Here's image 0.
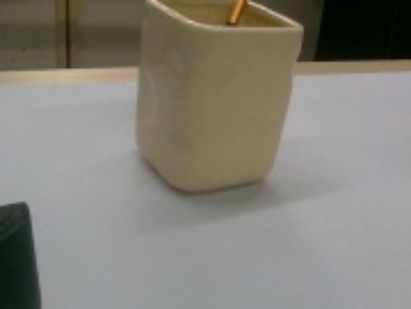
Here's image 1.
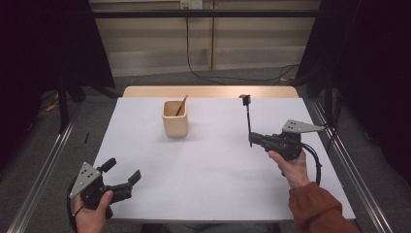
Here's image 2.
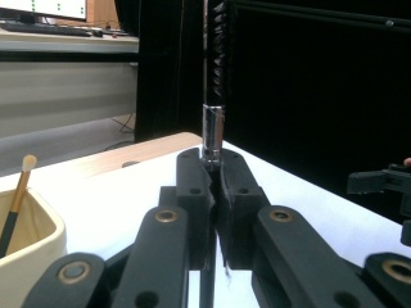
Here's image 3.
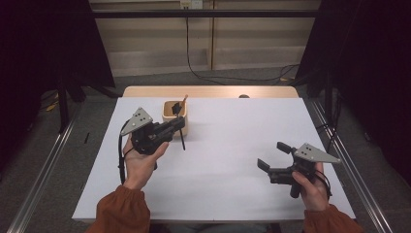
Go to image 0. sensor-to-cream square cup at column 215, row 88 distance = 0.285 m.
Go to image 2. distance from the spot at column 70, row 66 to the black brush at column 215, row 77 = 1.592 m.
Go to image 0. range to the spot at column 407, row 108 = 0.528 m.
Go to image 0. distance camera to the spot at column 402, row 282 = 0.270 m.
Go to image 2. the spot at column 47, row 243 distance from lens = 0.180 m.
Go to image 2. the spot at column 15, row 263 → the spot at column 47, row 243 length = 0.021 m.
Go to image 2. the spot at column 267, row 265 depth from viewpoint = 0.073 m.
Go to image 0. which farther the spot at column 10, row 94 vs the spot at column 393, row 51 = The spot at column 393, row 51.
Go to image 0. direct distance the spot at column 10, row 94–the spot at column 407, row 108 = 0.396 m.
